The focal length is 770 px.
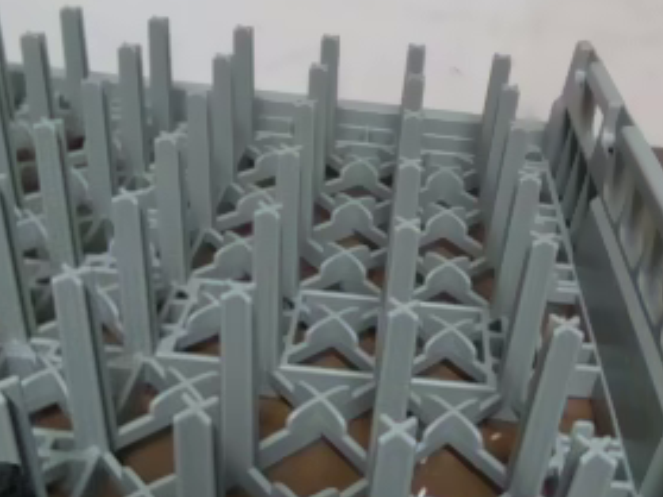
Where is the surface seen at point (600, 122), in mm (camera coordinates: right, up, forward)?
(146, 69, 408)

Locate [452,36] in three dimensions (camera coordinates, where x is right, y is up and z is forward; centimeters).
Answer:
(9.2, 15.8, 57.1)

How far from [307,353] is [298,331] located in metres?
0.019

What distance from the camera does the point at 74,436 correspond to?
0.941 feet

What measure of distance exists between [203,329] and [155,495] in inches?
3.86

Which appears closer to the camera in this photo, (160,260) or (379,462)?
(379,462)

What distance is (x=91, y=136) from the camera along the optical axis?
1.385 feet

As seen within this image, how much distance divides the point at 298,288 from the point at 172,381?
81 mm

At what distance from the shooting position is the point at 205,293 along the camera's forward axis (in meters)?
0.375

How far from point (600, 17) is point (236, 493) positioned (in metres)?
0.436

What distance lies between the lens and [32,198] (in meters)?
0.440

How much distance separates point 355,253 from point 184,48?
0.282m

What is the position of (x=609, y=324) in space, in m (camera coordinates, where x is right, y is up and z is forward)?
(0.127, -0.035, 0.343)

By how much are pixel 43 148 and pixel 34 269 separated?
0.062m

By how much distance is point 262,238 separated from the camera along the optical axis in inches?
11.71

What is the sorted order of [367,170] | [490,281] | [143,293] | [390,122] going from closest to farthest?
[143,293] → [490,281] → [367,170] → [390,122]

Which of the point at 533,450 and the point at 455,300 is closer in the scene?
the point at 533,450

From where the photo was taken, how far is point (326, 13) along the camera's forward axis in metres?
0.573

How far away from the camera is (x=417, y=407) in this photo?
0.319 metres

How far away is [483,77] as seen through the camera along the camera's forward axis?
0.583m

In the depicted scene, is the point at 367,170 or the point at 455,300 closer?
the point at 455,300

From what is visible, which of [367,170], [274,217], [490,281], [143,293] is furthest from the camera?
[367,170]

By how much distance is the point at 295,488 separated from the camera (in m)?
0.293
